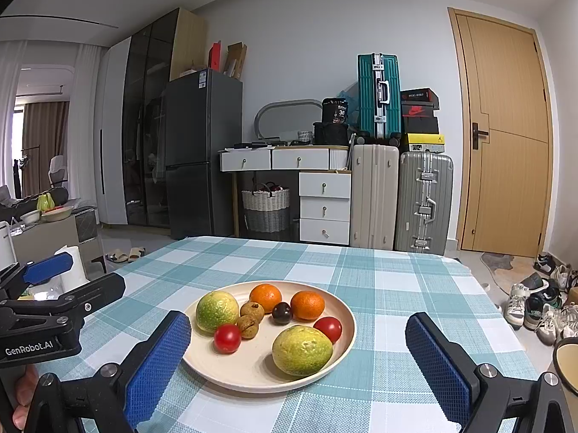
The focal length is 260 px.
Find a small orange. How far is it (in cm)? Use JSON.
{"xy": [306, 302], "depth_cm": 30.3}
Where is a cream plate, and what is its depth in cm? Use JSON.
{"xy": [249, 369], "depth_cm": 23.2}
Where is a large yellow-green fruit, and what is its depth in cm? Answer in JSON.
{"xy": [301, 350], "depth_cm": 20.7}
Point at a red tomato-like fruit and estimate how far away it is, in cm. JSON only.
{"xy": [329, 325], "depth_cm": 26.3}
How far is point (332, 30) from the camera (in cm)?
205.1
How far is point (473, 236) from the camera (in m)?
2.213
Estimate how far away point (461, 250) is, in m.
2.202
